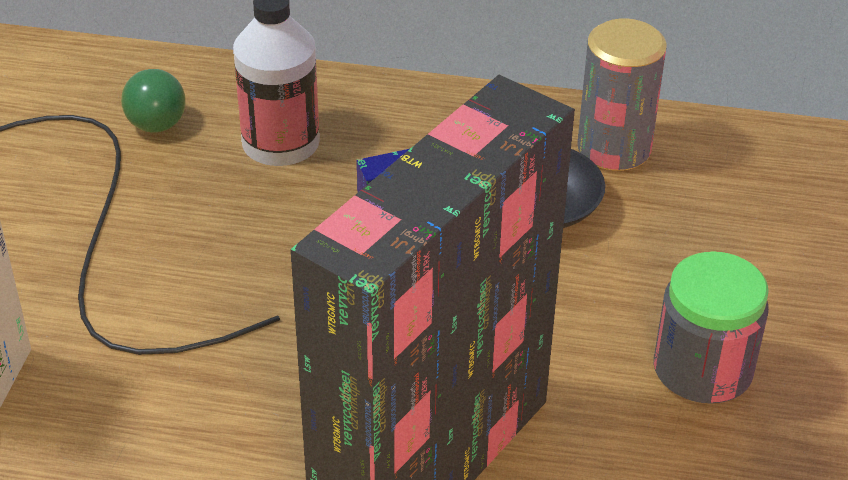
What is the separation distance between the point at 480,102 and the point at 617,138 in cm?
38.0

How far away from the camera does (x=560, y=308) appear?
124.7cm

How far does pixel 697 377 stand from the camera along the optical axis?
3.776 ft

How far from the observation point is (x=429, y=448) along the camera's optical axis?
1024 mm

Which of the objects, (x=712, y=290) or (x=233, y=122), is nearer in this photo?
(x=712, y=290)

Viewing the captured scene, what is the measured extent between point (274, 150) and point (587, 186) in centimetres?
27.4

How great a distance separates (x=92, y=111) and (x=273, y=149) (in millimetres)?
188

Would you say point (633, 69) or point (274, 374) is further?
point (633, 69)

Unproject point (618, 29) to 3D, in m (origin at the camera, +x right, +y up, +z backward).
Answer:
(0.165, 0.178, -1.316)

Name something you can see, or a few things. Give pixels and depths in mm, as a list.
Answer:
- can [621,93]: 1306 mm
- bottle [276,86]: 1310 mm

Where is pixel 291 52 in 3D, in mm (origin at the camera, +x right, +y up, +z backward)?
(-111, 157, -1301)

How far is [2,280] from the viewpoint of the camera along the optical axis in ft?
3.719

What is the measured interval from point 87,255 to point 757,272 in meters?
0.539

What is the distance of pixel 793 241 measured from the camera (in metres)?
1.307

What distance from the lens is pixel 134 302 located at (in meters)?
1.247

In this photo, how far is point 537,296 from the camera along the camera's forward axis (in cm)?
106.6

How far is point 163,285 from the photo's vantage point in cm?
126.1
